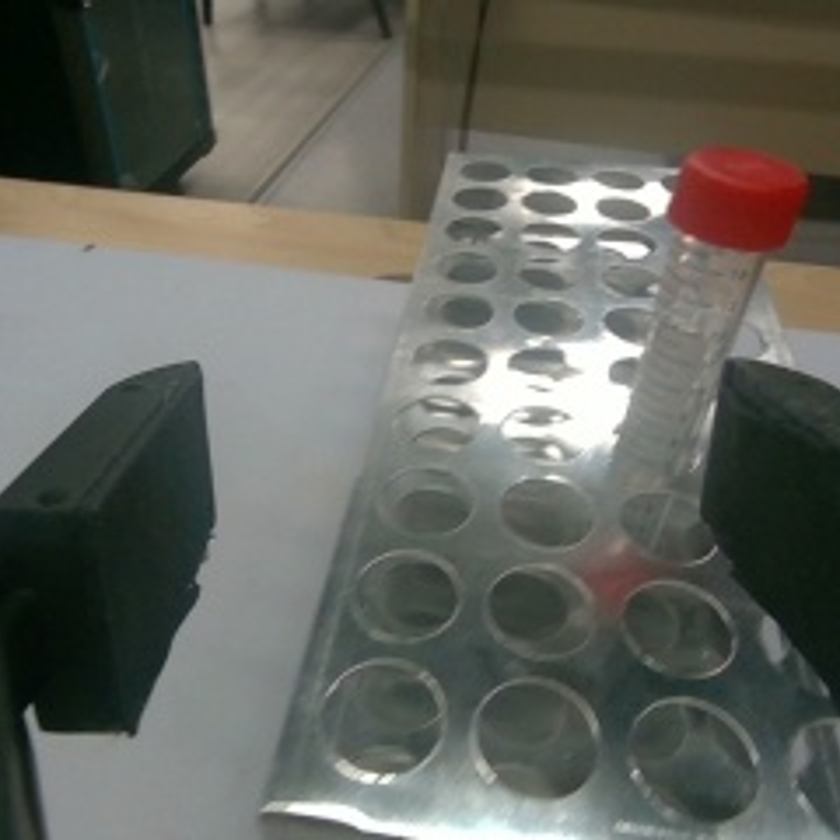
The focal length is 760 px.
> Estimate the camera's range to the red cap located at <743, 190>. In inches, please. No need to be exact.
5 inches
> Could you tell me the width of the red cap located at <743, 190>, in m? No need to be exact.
0.02 metres
